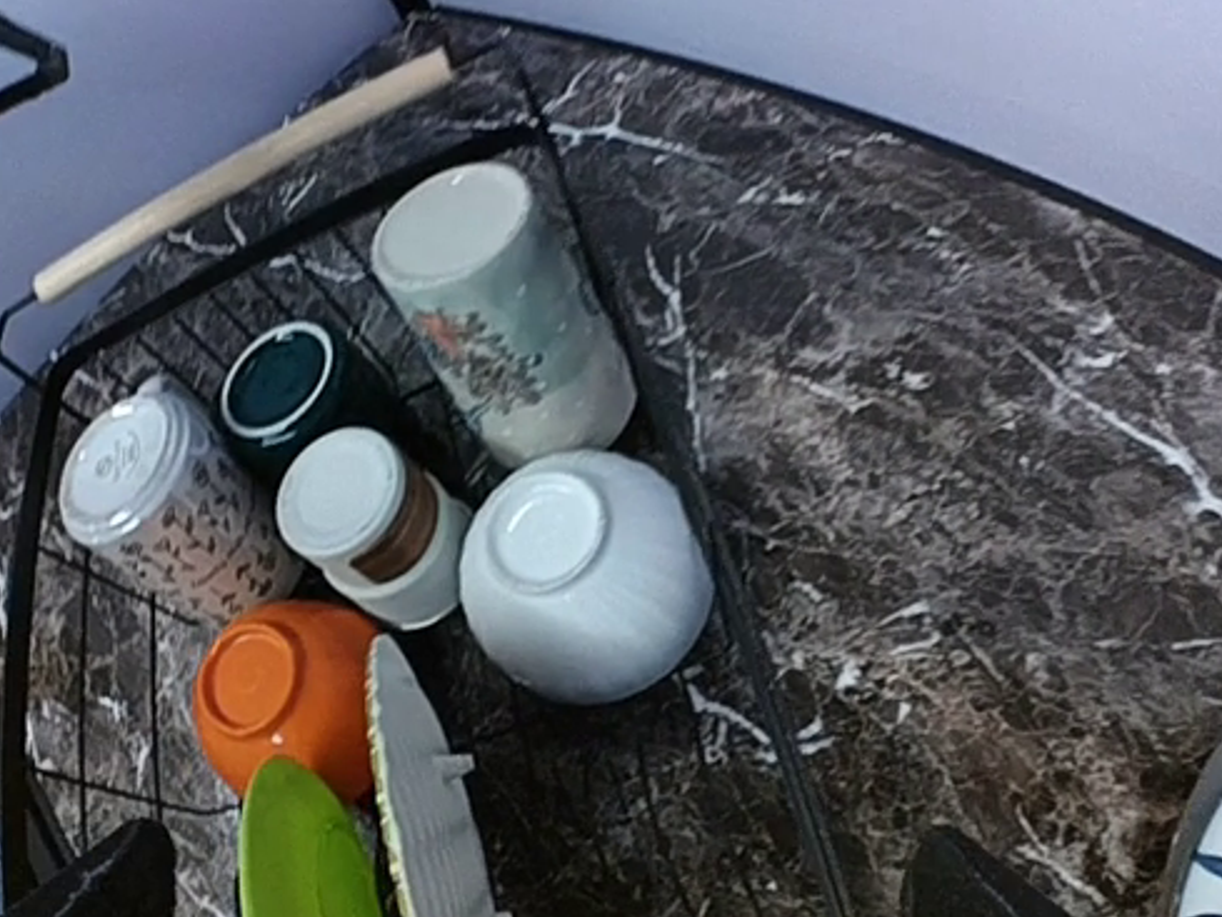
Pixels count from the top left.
Prompt: I'd like to know the distance between the patterned mug near column 153, row 498 and the white bowl near column 588, row 580.
Response: approximately 7.9 in

Prompt: how far away is the patterned mug near column 153, row 498 from the camera in this shot
Response: approximately 14.4 in

Prompt: need width of the white bowl near column 588, row 580
Response: approximately 4.0 in

